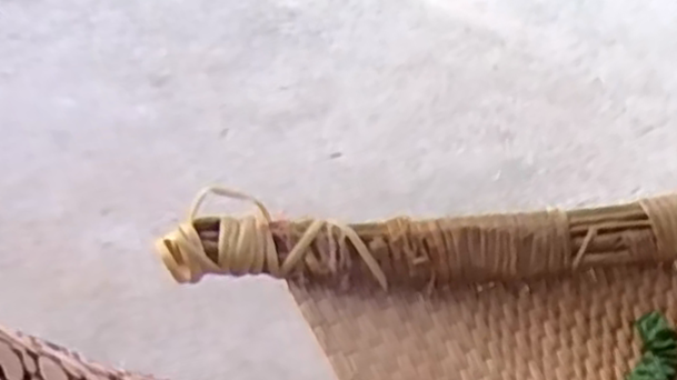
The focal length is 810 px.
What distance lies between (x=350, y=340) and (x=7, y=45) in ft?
3.910

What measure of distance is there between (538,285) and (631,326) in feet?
0.218

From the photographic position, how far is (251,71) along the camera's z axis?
4.687 ft

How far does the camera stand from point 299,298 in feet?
1.492

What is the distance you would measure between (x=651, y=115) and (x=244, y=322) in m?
0.818

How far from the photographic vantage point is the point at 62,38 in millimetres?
1464

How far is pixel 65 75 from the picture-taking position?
4.612 ft

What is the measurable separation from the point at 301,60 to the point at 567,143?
476 millimetres

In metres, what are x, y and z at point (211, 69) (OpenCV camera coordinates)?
(-0.203, -0.197, 1.418)

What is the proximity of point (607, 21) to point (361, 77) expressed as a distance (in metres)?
0.577

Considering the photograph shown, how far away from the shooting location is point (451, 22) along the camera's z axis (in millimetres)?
1574

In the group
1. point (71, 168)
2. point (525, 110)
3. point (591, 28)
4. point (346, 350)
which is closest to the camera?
point (346, 350)

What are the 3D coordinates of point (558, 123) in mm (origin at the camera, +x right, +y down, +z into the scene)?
(378, -115, 1363)

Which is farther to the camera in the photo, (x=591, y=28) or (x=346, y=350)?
(x=591, y=28)

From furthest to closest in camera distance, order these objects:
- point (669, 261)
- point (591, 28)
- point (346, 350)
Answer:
1. point (591, 28)
2. point (669, 261)
3. point (346, 350)

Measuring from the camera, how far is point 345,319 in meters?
0.453

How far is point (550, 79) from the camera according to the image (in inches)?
58.31

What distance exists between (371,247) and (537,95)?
1.041 metres

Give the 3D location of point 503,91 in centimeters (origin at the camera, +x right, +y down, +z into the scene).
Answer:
(29.4, -17.6, 143.2)

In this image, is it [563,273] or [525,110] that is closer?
[563,273]

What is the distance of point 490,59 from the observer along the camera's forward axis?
5.000 feet

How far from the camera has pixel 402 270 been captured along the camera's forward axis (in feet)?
1.524

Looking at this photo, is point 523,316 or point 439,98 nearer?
point 523,316
